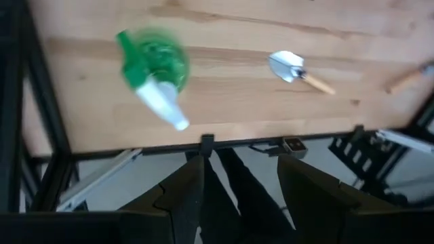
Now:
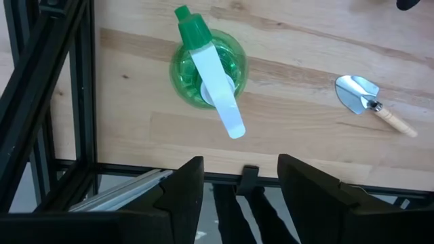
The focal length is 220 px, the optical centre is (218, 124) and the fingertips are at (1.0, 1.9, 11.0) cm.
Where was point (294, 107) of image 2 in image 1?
[237, 83]
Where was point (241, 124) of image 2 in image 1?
[183, 120]
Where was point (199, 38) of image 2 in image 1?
[139, 79]
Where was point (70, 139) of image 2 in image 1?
[41, 139]
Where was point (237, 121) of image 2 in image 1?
[180, 119]
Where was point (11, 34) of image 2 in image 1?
out of view
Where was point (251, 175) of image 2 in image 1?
[209, 141]
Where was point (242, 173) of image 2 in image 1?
[201, 141]
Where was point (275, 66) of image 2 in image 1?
[216, 52]
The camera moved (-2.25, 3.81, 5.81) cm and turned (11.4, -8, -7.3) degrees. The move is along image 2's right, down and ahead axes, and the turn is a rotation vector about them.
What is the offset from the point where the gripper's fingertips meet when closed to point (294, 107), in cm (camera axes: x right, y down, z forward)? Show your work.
Same point in image 1: (237, 83)
Lens distortion: small
Without the rotation = (237, 83) rotated by (-11.4, 8, 7.3) degrees = (270, 131)
Parallax in x = 270 - 294 = -24 px
Pixels from centre = 270 - 218 = 52 px
Depth = (focal length · move right - pixels from centre · move ahead) / parallax = (220 · (-2.25) - 52 · 5.81) / (-24) = (-495 - 302.12) / (-24) = -797.12 / (-24) = 33.2 cm
Right of the camera = (x - centre x) · depth / focal length = (294 - 218) · 33.2 / 220 = 11.5 cm
Down from the camera = (y - centre y) · depth / focal length = (107 - 124) · 33.2 / 220 = -2.6 cm
From the fingertips = (right, down, depth) - fingertips = (11.5, -2.6, 33.2) - (1.0, 1.9, 11.0) = (10.5, -4.5, 22.2) cm
Is that point where the fingertips would close? no
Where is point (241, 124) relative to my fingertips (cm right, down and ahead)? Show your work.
Same point in image 1: (183, 120)
Lens distortion: small
Without the rotation = (183, 120) rotated by (-11.4, 8, 7.3) degrees = (212, 161)
Parallax in y = 161 - 124 = 37 px
Pixels from centre = 161 - 124 = 37 px
Depth = (focal length · move down - pixels from centre · move ahead) / parallax = (220 · 3.81 - 37 · 5.81) / 37 = (838.2 - 214.97) / 37 = 623.23 / 37 = 16.8 cm
Right of the camera = (x - centre x) · depth / focal length = (241 - 218) · 16.8 / 220 = 1.8 cm
Down from the camera = (y - centre y) · depth / focal length = (124 - 124) · 16.8 / 220 = 0.0 cm
From the fingertips = (right, down, depth) - fingertips = (1.8, 0.0, 16.8) - (1.0, 1.9, 11.0) = (0.8, -1.9, 5.8) cm
Is that point where the fingertips would close? no
